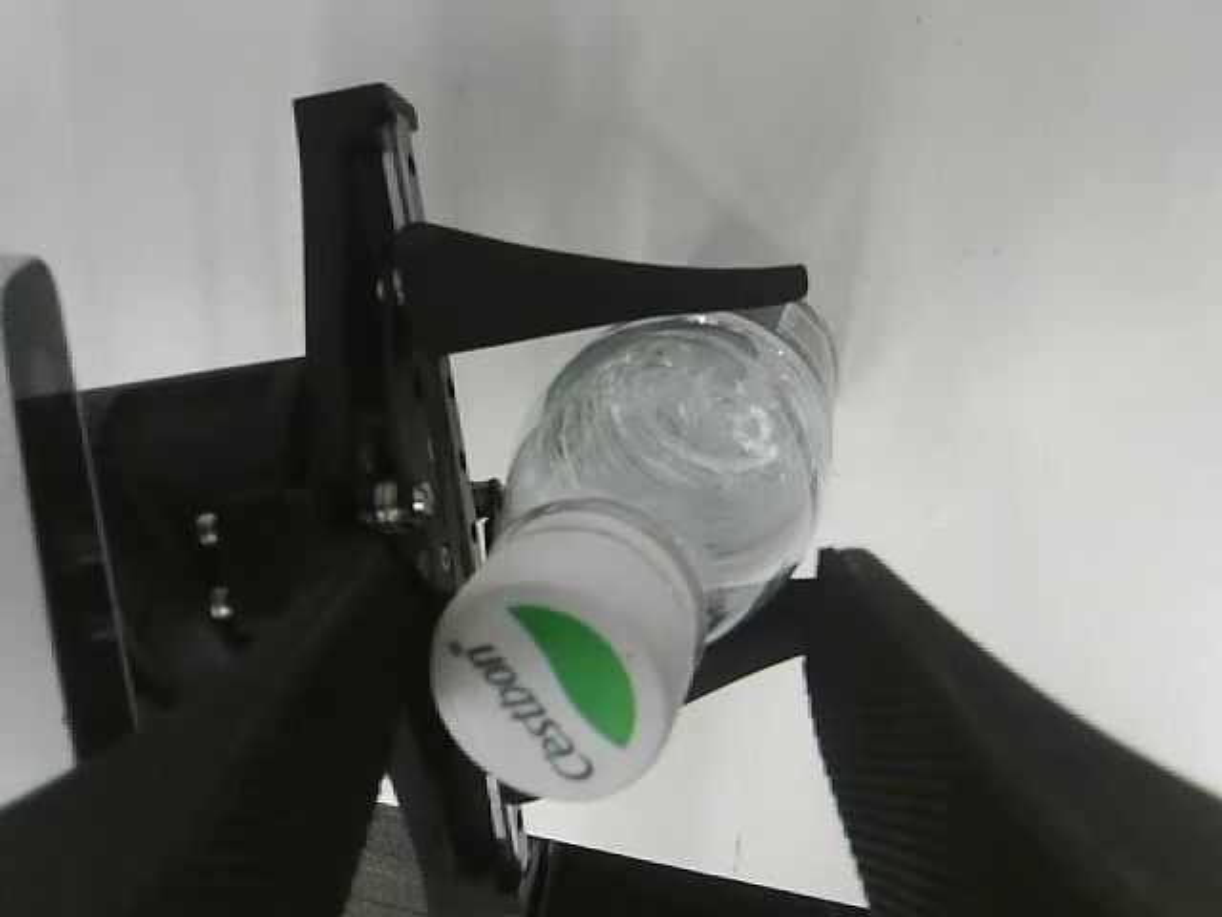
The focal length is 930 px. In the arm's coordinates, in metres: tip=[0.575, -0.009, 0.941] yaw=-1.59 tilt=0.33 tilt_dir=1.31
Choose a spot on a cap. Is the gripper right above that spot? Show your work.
Cap: pixel (568, 658)
Where the gripper would land: (607, 620)
Offset right in the picture ≈ -0.001 m
Offset up in the picture ≈ 0.002 m
Picture right, in the arm's axes = (cos(yaw), sin(yaw)) = (cos(-1.59), sin(-1.59)) = (-0.019, -1.000)
Picture up, in the arm's axes = (-sin(yaw), cos(yaw)) = (1.000, -0.019)
Move = offset right · picture right + offset up · picture up = -0.001 · (-0.019, -1.000) + 0.002 · (1.000, -0.019) = (0.002, 0.001) m
Goal = tip + move = (0.575, -0.009) + (0.002, 0.001) = (0.577, -0.008) m
Distance to move = √(0.002² + 0.001²) = 0.002 m
Lined up (within 0.02 m)? 0.002 < 0.02, so yes
